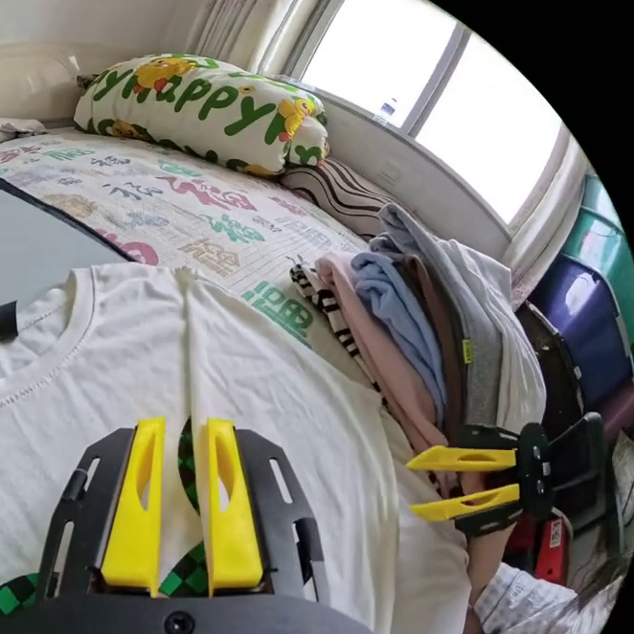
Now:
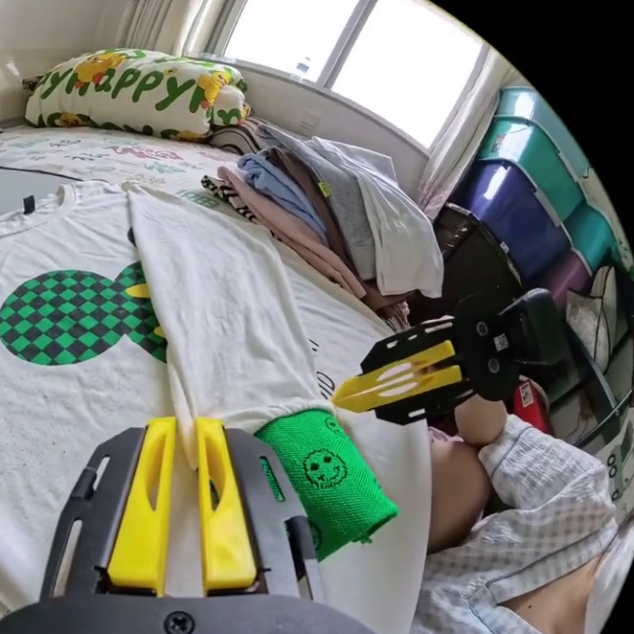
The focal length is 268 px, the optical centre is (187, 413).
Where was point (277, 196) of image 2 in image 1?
[397, 333]
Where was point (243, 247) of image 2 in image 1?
[354, 468]
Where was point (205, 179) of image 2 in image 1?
[296, 269]
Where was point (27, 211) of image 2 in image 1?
[5, 338]
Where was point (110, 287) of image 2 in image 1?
hidden
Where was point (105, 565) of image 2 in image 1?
on the gripper
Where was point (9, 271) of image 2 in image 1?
out of view
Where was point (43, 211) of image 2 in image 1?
[33, 341]
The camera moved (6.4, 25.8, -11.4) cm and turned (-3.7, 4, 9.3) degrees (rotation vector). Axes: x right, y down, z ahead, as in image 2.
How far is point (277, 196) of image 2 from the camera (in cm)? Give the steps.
In image 1: (397, 333)
Lens distortion: too large to triangulate
Depth by eye ≈ 41.4 cm
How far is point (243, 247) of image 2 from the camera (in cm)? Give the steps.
In image 1: (354, 468)
Lens distortion: too large to triangulate
Depth by eye ≈ 35.0 cm
